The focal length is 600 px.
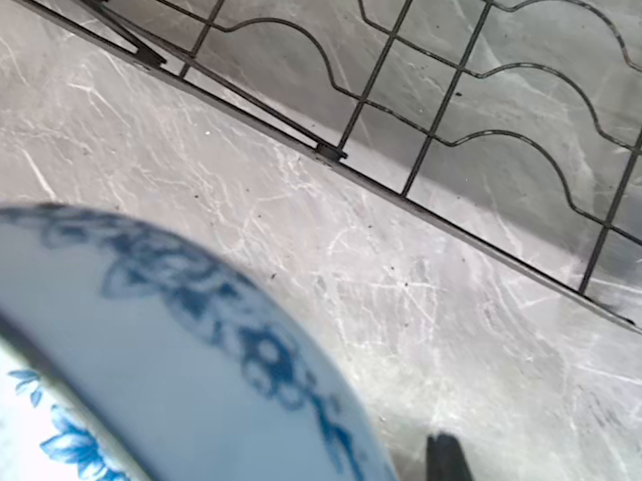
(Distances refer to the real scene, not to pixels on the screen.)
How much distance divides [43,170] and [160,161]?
0.065m

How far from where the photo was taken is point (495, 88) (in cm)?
29.4

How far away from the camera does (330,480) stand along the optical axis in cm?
7.0

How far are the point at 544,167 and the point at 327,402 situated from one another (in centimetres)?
24.6

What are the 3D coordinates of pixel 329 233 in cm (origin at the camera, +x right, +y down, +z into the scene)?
(0.6, -0.6, 31.3)

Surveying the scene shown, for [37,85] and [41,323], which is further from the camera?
[37,85]

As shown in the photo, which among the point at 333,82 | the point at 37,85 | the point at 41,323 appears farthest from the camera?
the point at 37,85

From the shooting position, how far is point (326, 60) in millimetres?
294

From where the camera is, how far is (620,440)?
0.924 ft

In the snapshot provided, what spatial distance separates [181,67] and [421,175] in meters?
0.143

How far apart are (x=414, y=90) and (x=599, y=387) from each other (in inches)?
6.34

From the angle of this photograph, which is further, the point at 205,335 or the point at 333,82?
the point at 333,82

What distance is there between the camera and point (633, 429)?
0.280 meters

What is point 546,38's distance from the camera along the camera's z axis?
289 millimetres

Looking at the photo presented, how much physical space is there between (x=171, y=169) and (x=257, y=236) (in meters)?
0.059

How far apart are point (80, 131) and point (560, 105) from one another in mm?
257

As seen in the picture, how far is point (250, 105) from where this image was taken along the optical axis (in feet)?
1.061

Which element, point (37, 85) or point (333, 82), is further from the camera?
point (37, 85)

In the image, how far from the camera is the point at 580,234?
0.933 ft

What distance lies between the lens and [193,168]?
33.0cm

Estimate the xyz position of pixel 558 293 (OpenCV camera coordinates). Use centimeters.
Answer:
(11.6, 2.3, 28.8)

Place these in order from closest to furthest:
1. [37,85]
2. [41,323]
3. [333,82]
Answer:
1. [41,323]
2. [333,82]
3. [37,85]

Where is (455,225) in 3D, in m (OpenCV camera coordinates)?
(0.068, -0.008, 0.297)
